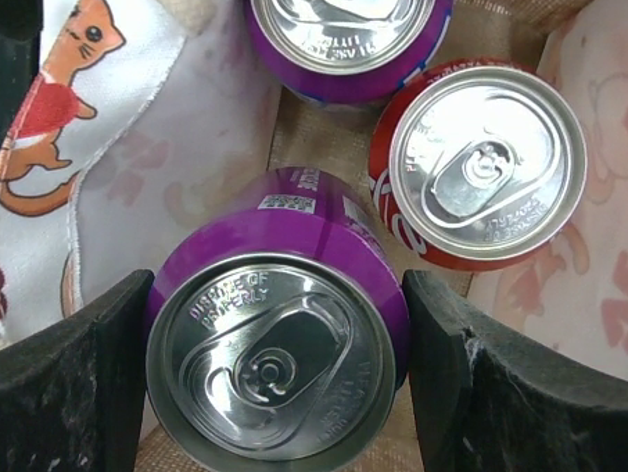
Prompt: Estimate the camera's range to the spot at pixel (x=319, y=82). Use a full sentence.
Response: The range from the camera to the spot at pixel (x=319, y=82) is 6.3 inches.

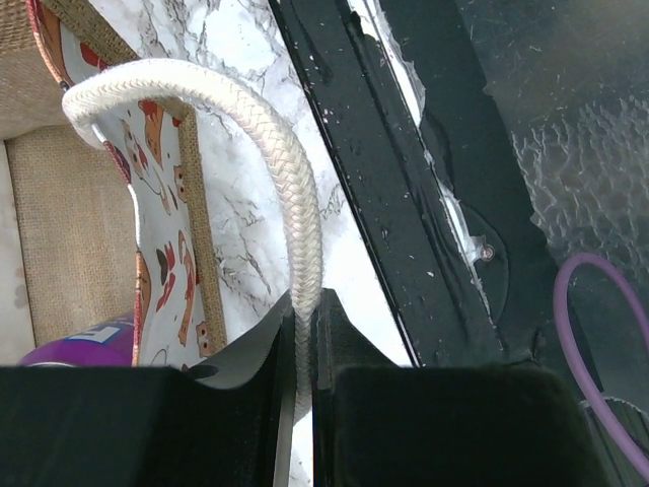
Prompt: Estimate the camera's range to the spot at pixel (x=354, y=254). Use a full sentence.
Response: The range from the camera to the spot at pixel (x=354, y=254) is 11.3 inches.

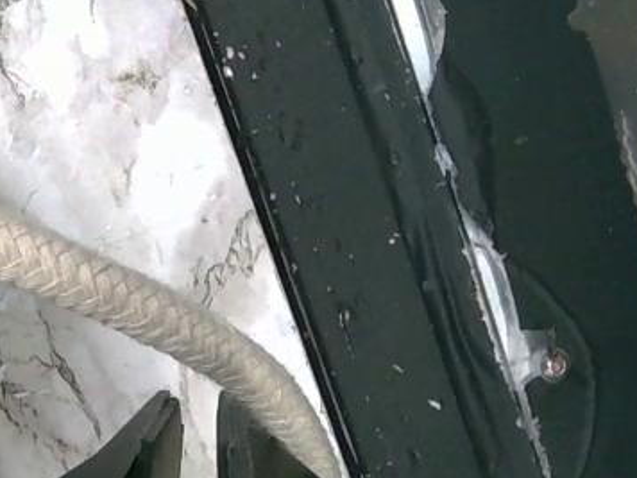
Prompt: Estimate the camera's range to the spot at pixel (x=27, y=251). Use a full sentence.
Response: The range from the camera to the spot at pixel (x=27, y=251) is 2.8 inches.

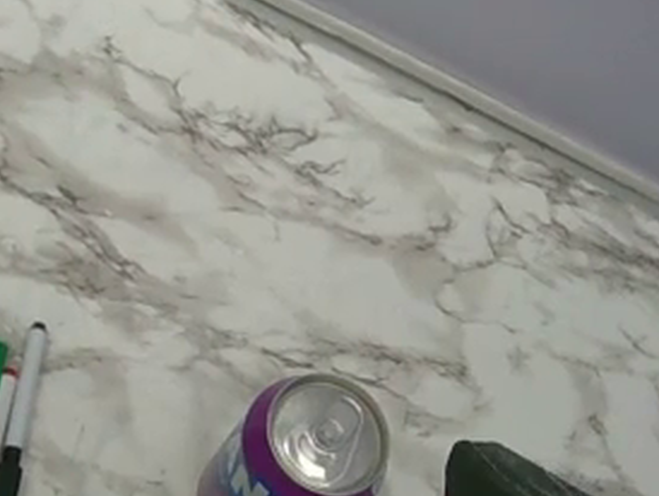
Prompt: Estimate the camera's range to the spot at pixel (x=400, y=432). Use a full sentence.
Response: The range from the camera to the spot at pixel (x=400, y=432) is 21.0 inches.

